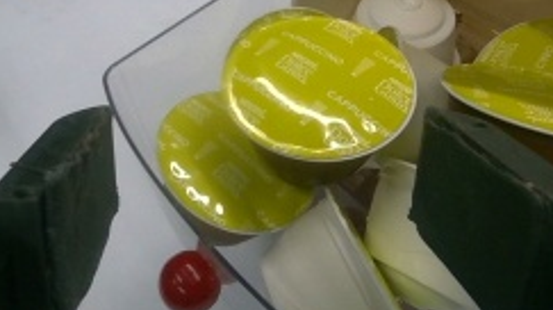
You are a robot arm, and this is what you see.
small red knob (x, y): <190, 283>
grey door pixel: Not found
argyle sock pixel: Not in this picture
